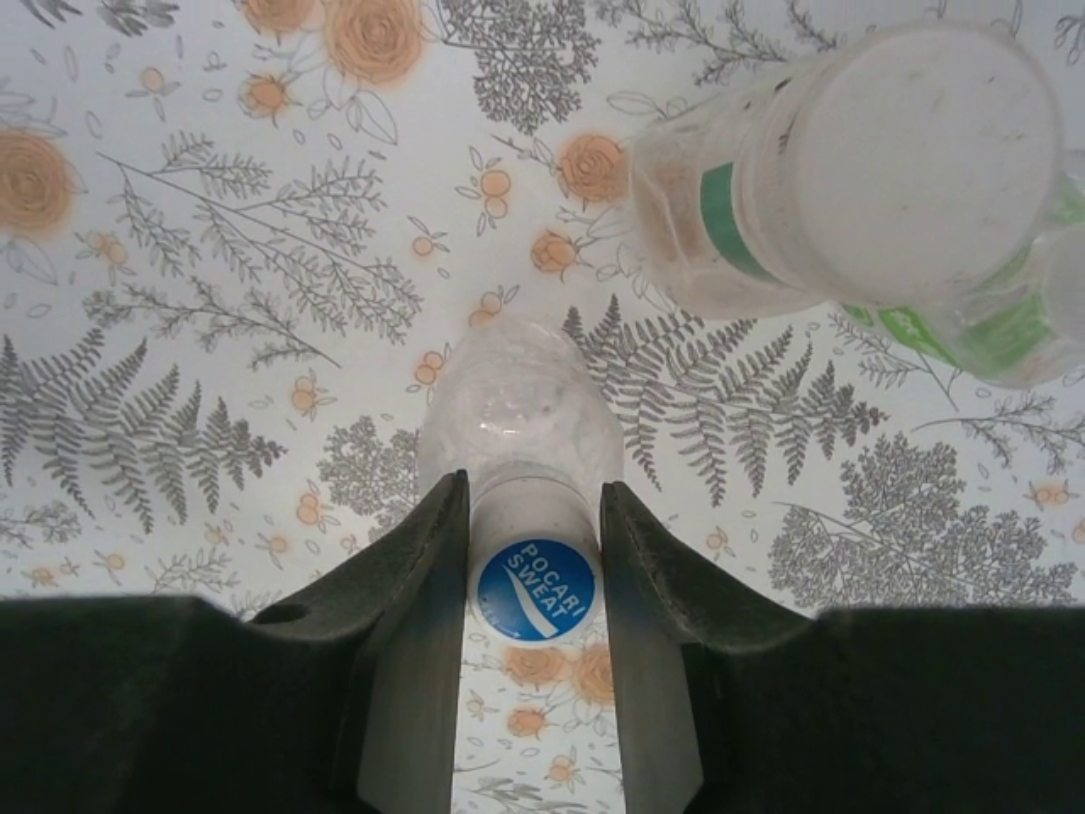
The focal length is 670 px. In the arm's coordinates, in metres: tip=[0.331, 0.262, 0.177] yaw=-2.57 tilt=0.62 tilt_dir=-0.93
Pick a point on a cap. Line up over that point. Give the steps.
Cap: at (534, 590)
Where the gripper would land: (538, 490)
Offset right in the image ~ 0.000 m
Offset up in the image ~ -0.013 m
Image right, in the arm's axes = (cos(yaw), sin(yaw)) = (cos(-2.57), sin(-2.57)) = (-0.841, -0.541)
Image up, in the arm's axes = (-sin(yaw), cos(yaw)) = (0.541, -0.841)
Move = offset right * image right + offset up * image up = 0.000 * (-0.841, -0.541) + (-0.013) * (0.541, -0.841) = (-0.007, 0.011) m
New position = tip + move = (0.331, 0.262) + (-0.007, 0.011) = (0.324, 0.273) m
Length of the move = sqrt((-0.007)**2 + 0.011**2) = 0.013 m
Lined up before the move (within 0.02 m)? 0.013 < 0.02, so yes
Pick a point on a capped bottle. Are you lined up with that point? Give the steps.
Capped bottle: at (731, 219)
Where the gripper would land: (538, 490)
Offset right in the image ~ 0.037 m
Offset up in the image ~ 0.059 m
Image right, in the arm's axes = (cos(yaw), sin(yaw)) = (cos(-2.57), sin(-2.57)) = (-0.841, -0.541)
Image up, in the arm's axes = (-sin(yaw), cos(yaw)) = (0.541, -0.841)
Move = offset right * image right + offset up * image up = 0.037 * (-0.841, -0.541) + 0.059 * (0.541, -0.841) = (0.001, -0.070) m
New position = tip + move = (0.331, 0.262) + (0.001, -0.070) = (0.332, 0.192) m
Length of the move = sqrt(0.001**2 + (-0.070)**2) = 0.070 m
Lined up (within 0.02 m)? 0.070 >= 0.02, so no
